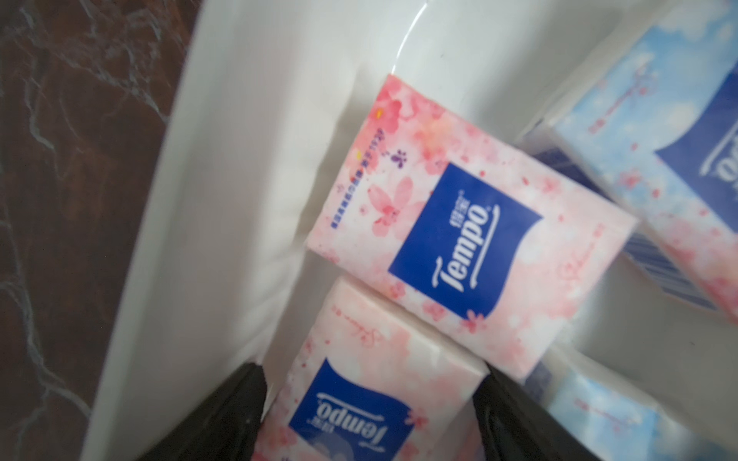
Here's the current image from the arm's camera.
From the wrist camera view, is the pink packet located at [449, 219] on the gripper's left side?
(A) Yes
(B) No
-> (B)
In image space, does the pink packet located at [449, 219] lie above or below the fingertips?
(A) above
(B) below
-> (A)
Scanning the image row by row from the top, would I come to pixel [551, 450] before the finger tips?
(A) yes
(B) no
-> (B)
